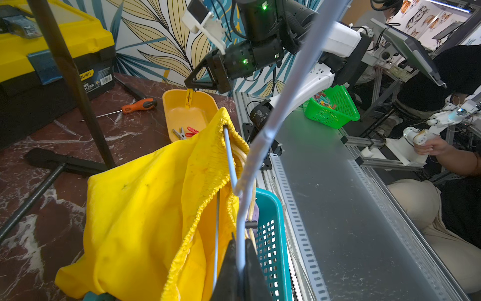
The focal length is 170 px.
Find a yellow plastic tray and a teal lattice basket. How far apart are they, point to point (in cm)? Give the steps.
Yellow plastic tray: pixel (193, 111), depth ≈ 60.5 cm
Teal lattice basket: pixel (271, 242), depth ≈ 31.6 cm
Offset in the image plane ≈ 37.2 cm
Depth offset = 60.5 − 31.6 = 28.9 cm
Total distance = √(offset in the image plane² + depth offset²) = √(37.2² + 28.9²) = 47.1 cm
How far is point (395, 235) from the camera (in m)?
0.53
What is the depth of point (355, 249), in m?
0.45
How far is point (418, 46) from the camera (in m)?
0.47
